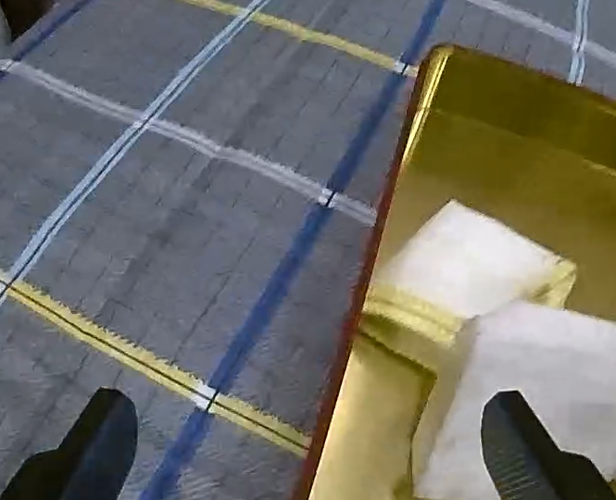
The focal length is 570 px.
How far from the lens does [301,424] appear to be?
0.681 feet

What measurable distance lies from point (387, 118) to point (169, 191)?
122mm

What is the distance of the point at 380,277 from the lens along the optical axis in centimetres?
22.1

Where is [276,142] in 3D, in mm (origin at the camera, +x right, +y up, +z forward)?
(-16, 54, 280)

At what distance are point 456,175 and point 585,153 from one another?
0.275 feet

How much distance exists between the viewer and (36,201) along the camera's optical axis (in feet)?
0.81

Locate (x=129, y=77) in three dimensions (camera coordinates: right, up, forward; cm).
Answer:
(-10.0, 9.6, 29.5)

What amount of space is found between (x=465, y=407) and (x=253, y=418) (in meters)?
0.08

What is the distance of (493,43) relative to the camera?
34.2 cm

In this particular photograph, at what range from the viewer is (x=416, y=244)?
9.03 inches

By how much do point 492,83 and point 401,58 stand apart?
0.07m

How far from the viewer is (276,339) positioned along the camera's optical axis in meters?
0.22

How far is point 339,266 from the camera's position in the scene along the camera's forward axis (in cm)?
24.5

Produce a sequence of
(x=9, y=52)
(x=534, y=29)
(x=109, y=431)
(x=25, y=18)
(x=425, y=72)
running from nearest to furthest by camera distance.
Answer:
(x=109, y=431), (x=425, y=72), (x=9, y=52), (x=534, y=29), (x=25, y=18)

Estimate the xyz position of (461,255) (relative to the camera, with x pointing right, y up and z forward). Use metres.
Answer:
(0.062, -0.002, 0.222)

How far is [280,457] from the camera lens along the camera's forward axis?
20.0 cm

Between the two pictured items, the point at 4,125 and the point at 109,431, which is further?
the point at 4,125

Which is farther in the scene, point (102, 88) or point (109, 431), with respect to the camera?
point (102, 88)

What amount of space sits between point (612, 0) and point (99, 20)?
0.40 metres

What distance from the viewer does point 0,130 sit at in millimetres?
267

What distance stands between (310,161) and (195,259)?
7.7 cm

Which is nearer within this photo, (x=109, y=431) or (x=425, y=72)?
(x=109, y=431)

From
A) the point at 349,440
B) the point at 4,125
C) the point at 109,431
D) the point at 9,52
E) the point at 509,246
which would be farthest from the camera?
the point at 9,52
